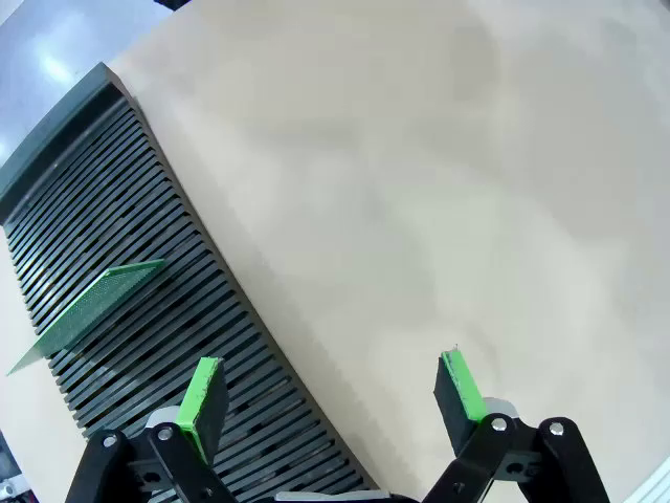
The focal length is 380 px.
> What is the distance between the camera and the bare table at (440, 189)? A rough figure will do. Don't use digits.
two hundred forty-eight millimetres
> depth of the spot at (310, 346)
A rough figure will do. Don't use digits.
two hundred forty-four millimetres
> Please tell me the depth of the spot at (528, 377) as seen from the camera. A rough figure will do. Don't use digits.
two hundred twenty-six millimetres
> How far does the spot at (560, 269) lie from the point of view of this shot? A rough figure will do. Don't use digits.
two hundred thirty-two millimetres
